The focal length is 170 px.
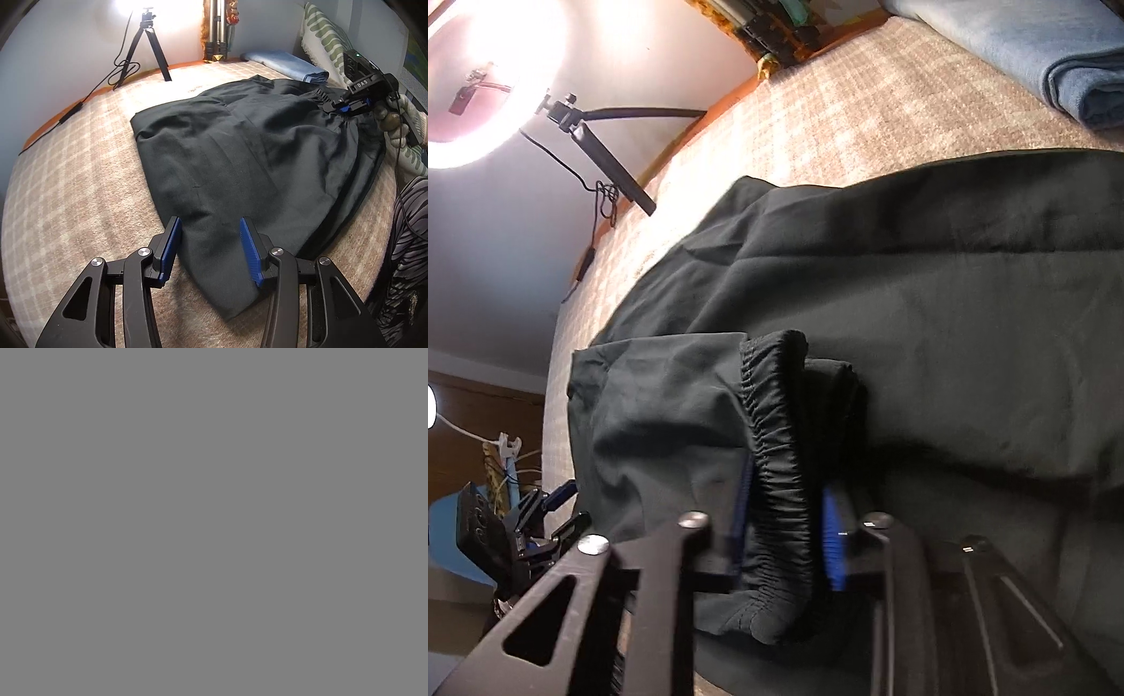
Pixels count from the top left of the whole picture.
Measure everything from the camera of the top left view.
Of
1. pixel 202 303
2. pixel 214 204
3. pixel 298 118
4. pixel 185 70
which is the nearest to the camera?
pixel 202 303

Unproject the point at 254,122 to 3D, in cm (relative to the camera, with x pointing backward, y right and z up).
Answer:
(-17.8, 4.7, 6.3)

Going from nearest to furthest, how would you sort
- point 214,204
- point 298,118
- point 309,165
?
1. point 214,204
2. point 309,165
3. point 298,118

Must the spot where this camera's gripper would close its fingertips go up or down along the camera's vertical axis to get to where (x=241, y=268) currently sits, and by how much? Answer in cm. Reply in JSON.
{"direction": "down", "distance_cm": 2.7}

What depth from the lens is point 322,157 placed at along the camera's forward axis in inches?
6.26

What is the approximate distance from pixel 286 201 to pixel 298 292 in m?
0.097

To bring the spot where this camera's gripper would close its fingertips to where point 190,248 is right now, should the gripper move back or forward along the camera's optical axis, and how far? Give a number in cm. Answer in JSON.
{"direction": "back", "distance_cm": 2.3}

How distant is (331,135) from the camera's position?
18.3 centimetres

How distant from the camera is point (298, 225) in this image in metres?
0.117

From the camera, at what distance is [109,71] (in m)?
0.311

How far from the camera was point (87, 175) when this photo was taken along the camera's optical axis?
15.9cm

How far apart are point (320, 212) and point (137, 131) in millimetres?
204

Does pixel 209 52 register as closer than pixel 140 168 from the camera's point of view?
No

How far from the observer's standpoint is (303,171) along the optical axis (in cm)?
15.1

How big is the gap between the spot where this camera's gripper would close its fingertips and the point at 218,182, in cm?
3.2

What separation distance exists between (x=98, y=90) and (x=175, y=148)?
1.215ft

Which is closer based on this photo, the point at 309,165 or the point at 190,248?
the point at 190,248

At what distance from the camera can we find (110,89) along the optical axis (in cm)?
30.9

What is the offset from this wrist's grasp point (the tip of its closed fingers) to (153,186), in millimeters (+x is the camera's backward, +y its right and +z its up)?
(-8, -52, 27)

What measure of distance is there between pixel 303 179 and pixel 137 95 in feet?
1.042

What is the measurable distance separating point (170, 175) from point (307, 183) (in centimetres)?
12.9

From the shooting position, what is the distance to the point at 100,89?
0.322 metres

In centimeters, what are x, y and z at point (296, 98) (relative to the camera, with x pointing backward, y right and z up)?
(-21.6, 13.4, 12.6)

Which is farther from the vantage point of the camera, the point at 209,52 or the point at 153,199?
the point at 209,52

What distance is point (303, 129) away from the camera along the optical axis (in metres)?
0.184

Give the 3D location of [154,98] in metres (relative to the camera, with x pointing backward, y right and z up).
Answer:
(-0.262, -0.106, 0.142)

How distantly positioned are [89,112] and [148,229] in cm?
29.3
